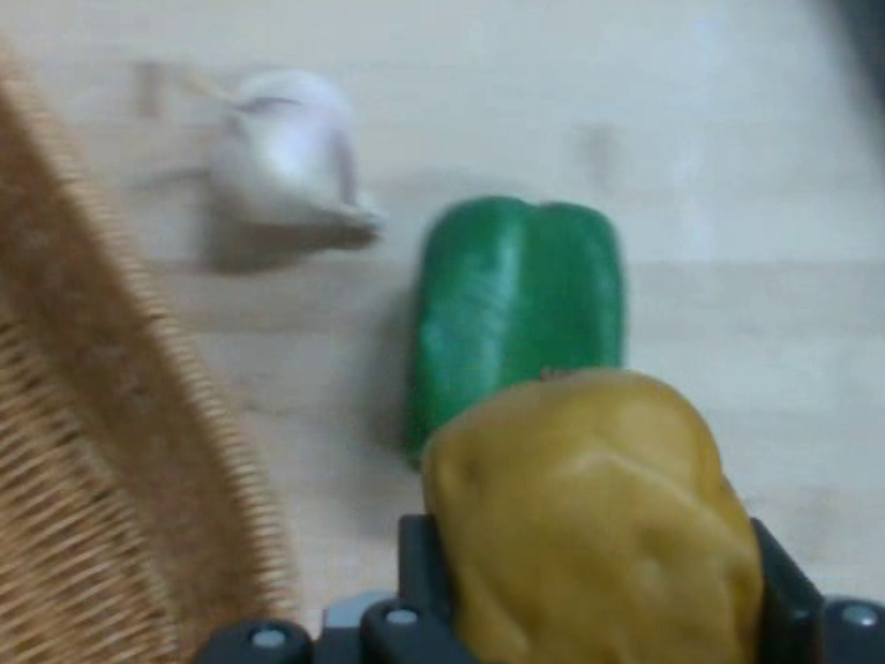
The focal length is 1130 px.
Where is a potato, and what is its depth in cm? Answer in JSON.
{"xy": [597, 559], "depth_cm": 15.0}
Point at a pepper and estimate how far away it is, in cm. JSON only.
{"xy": [512, 304], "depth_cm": 31.2}
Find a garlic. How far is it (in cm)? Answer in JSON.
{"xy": [282, 152], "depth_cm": 33.4}
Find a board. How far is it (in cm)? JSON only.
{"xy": [690, 107], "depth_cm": 37.7}
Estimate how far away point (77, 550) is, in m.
0.354
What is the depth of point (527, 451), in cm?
16.1
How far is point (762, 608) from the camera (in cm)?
15.2
